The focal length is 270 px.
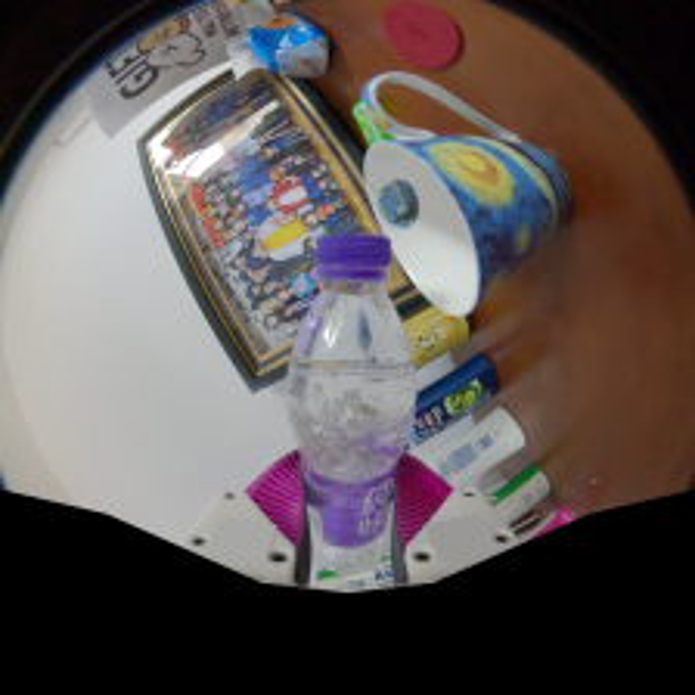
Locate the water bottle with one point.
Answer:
(352, 389)

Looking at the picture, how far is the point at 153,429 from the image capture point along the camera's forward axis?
488 mm

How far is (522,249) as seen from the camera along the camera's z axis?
94 mm

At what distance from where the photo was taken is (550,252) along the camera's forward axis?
14.7 centimetres

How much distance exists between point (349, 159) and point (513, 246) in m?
0.338

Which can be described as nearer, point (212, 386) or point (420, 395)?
point (420, 395)

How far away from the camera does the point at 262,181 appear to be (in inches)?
13.59

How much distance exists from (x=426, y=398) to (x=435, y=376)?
170 mm

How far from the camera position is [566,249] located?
13.0 centimetres

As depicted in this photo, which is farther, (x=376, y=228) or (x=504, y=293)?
(x=376, y=228)

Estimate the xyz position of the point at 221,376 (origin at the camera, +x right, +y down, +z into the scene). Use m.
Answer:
(-0.245, 0.060, 0.479)

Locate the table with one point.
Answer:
[618,327]

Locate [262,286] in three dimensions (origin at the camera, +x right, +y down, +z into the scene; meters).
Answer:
(-0.135, -0.092, 0.401)

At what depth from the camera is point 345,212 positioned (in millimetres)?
360

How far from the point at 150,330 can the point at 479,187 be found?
1.907 feet

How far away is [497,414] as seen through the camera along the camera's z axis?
1.177ft

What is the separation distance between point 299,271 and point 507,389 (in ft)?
1.132

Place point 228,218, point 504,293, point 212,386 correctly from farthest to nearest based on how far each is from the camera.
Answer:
1. point 212,386
2. point 228,218
3. point 504,293

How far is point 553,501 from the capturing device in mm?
266
